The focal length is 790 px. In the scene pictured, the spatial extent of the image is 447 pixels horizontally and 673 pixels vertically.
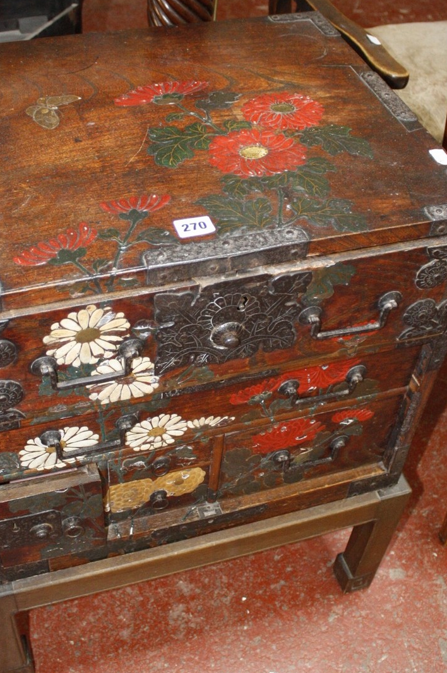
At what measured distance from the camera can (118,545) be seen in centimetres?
114

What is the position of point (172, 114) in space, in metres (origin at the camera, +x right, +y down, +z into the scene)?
(-0.07, -0.30, 1.07)

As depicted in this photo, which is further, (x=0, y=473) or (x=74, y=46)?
(x=74, y=46)

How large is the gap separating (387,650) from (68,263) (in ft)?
3.06

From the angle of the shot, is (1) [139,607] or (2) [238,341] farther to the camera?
(1) [139,607]

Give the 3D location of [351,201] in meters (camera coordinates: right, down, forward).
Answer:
(0.15, -0.16, 0.95)

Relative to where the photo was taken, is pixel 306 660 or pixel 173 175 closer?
pixel 173 175

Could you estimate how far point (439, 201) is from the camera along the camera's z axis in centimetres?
96

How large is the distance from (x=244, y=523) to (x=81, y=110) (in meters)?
0.66

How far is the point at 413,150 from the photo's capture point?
104 cm

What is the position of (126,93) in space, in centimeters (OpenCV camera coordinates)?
(-14, -34, 110)

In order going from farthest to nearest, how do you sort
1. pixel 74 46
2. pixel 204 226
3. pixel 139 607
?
pixel 139 607, pixel 74 46, pixel 204 226

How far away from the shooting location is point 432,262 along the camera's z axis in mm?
957

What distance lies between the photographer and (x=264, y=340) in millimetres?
958

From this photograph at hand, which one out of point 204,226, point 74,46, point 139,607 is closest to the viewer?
point 204,226

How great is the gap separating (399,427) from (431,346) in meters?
0.16

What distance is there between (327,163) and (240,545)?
0.60 metres

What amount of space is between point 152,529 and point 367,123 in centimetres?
65

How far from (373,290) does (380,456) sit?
38 centimetres

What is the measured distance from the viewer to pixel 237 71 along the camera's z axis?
1.16m

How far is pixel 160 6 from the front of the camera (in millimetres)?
1321

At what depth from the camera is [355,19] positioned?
2.85m

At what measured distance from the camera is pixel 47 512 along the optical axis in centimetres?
100
